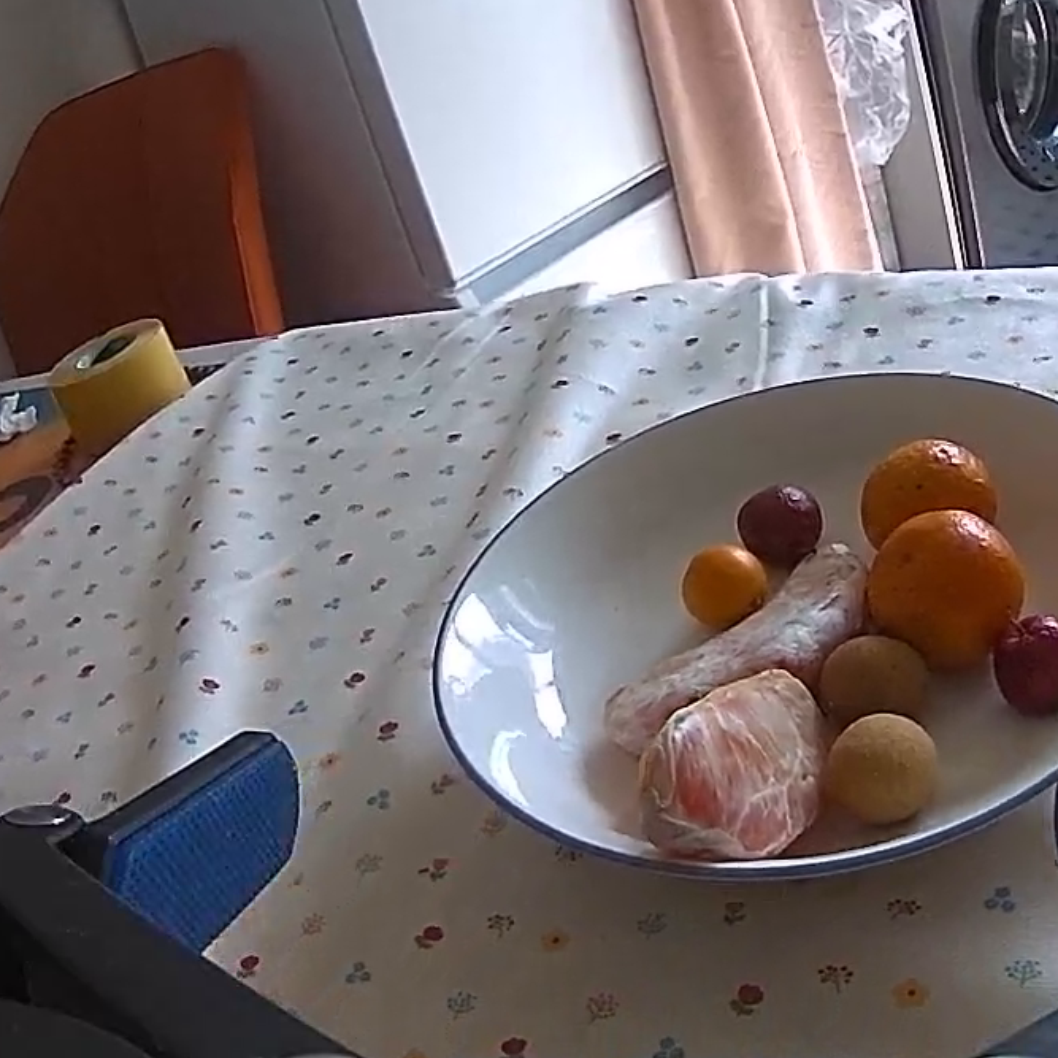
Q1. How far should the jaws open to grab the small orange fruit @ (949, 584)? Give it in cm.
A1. 4 cm

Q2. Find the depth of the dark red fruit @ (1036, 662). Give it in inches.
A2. 11 in

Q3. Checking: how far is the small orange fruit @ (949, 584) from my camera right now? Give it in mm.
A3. 303 mm

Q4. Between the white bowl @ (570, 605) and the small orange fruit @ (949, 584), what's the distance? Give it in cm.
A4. 12 cm

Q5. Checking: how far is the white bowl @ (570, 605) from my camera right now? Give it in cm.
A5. 37 cm

